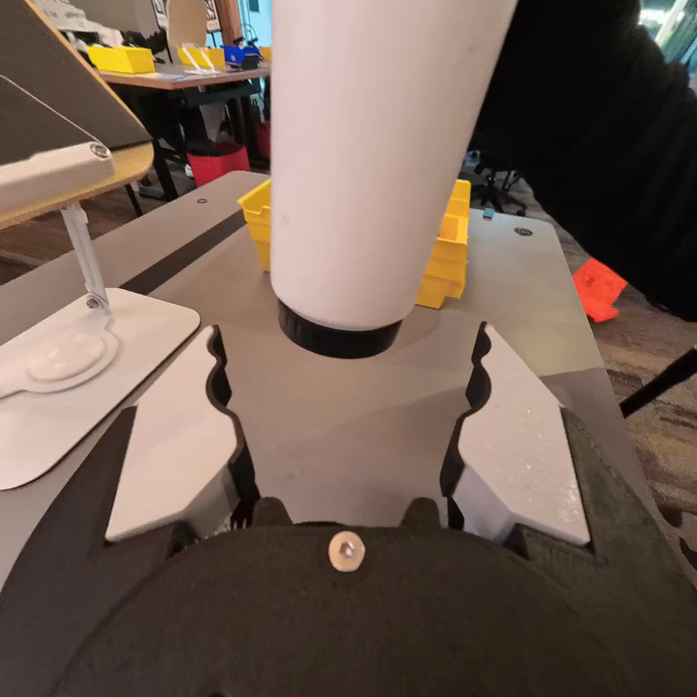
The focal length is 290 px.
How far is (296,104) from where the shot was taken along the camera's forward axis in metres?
0.079

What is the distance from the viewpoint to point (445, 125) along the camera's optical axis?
81 mm

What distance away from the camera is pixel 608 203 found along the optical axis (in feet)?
0.710

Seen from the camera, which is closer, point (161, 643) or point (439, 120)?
point (161, 643)

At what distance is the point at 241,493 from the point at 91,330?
372mm

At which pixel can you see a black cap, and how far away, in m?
(339, 337), 0.120 m

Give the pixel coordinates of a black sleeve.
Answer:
[584, 151]

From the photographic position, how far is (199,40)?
2000mm

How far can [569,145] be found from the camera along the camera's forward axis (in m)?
0.196

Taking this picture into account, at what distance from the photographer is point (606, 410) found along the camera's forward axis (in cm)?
29.8

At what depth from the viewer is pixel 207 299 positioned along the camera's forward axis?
390mm

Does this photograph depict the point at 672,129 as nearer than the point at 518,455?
No

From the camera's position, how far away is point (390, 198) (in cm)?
8.7

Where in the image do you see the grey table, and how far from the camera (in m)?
(339, 433), 0.267 m

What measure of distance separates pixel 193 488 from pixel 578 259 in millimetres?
2572

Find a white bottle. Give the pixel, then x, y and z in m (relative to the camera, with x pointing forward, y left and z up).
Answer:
(369,151), at (0.080, -0.006, 0.054)

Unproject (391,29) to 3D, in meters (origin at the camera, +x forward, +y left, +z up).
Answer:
(0.066, -0.010, 0.072)

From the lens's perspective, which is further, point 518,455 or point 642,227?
point 642,227

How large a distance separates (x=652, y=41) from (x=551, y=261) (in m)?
0.376

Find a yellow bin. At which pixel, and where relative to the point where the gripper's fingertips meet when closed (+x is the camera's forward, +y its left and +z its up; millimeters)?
[445,264], offset (186, -112, 82)

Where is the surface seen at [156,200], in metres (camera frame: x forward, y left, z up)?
(2.273, 1.491, 1.153)

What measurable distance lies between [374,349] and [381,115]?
0.082 meters
